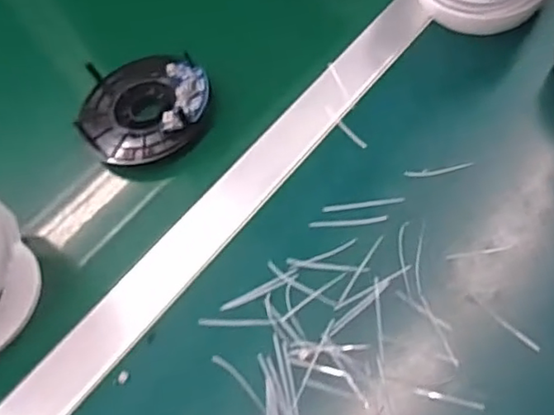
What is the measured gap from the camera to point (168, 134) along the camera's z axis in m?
0.467

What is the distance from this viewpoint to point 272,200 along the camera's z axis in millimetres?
439

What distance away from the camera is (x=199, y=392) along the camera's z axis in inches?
15.12

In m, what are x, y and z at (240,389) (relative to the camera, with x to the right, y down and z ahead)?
(-0.019, 0.108, 0.379)

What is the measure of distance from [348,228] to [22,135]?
667 millimetres

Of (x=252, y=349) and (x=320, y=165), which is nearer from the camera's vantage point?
(x=252, y=349)

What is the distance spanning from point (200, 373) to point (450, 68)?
29.4cm

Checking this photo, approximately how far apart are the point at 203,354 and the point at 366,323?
102 mm

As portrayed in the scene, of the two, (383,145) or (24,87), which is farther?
(24,87)

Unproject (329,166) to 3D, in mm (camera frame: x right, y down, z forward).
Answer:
(40, -31, 440)

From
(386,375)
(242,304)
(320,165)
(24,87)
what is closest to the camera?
(386,375)

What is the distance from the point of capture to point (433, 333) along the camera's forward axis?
36.7 cm

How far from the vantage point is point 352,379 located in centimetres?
36.6

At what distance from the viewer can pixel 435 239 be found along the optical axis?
15.61 inches

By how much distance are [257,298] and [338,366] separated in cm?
7.0

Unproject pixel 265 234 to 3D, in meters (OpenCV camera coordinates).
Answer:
(-0.006, 0.018, 0.427)

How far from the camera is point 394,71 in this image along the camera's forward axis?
1.537 feet

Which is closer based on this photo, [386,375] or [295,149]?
[386,375]

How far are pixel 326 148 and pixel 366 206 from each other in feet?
0.192

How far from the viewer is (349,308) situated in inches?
15.20

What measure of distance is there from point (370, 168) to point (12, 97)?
25.18 inches

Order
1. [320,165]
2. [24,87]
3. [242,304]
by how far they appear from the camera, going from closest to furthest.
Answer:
[242,304]
[320,165]
[24,87]

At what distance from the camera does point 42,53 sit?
0.870 metres
